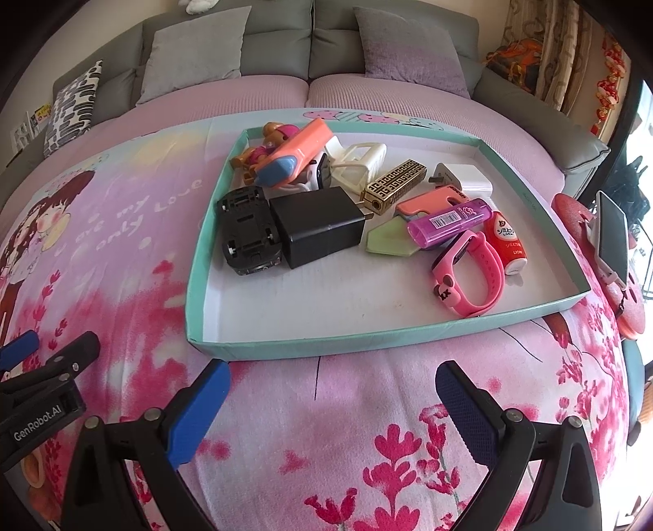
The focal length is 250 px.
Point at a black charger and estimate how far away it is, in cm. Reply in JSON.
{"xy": [320, 227], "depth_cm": 13.9}
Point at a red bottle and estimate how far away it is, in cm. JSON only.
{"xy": [506, 241], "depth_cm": 15.5}
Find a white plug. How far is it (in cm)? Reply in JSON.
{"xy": [465, 178], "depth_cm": 18.1}
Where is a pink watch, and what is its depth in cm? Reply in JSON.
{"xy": [474, 272], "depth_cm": 16.0}
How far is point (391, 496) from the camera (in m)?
0.086
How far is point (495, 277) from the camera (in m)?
0.146
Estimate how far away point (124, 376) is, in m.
0.108
